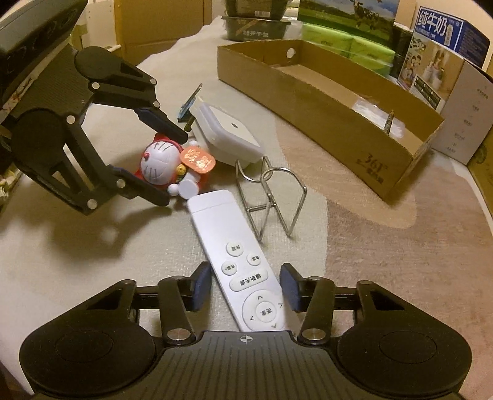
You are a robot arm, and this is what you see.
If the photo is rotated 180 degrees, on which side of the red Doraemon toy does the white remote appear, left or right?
left
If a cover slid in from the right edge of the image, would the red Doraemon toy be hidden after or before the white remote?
after
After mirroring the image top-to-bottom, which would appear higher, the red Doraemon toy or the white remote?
the white remote
